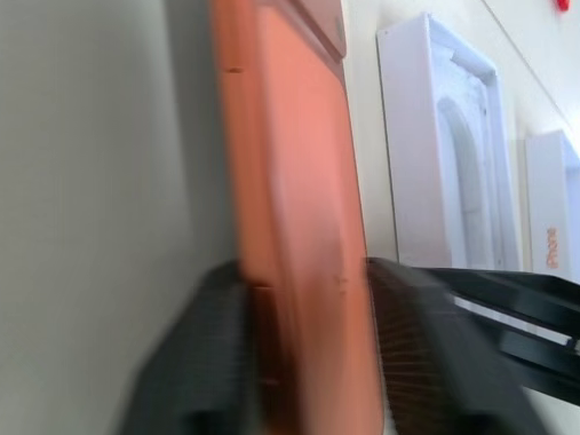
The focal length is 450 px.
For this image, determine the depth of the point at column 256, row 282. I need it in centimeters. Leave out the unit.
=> 7.8
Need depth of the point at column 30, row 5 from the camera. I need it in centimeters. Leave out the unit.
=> 7.9
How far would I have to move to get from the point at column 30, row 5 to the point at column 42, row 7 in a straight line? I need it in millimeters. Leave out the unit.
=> 2
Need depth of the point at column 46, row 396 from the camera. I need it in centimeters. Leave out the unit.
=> 7.6
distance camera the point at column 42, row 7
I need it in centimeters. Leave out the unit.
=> 8.1
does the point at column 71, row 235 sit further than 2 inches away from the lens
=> yep
